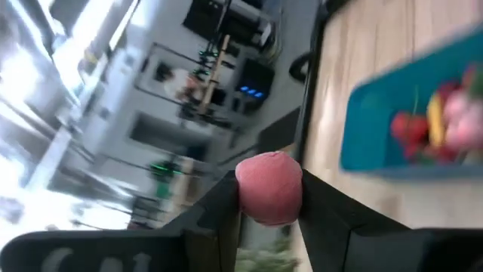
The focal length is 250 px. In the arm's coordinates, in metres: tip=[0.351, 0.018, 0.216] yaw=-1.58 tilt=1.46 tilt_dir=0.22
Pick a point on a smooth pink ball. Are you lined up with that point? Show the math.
Smooth pink ball: pixel (269, 172)
Where the gripper would land if it went straight down: right of the image
Error right in the image ≈ 0.013 m, after correcting for the viewing angle (in raw pixels, the point is left of the landing spot)
Error up in the image ≈ -0.011 m
Image right, in the arm's axes = (cos(yaw), sin(yaw)) = (cos(-1.58), sin(-1.58)) = (-0.009, -1.000)
Image up, in the arm's axes = (-sin(yaw), cos(yaw)) = (1.000, -0.009)
Move = error right · image right + error up · image up = 0.013 · (-0.009, -1.000) + (-0.011) · (1.000, -0.009) = (-0.011, -0.013) m
Target = tip + move = (0.351, 0.018) + (-0.011, -0.013) = (0.340, 0.005) m
Length of the move = √((-0.011)² + (-0.013)²) = 0.017 m
Lined up (within 0.02 m)? 0.017 < 0.02, so yes
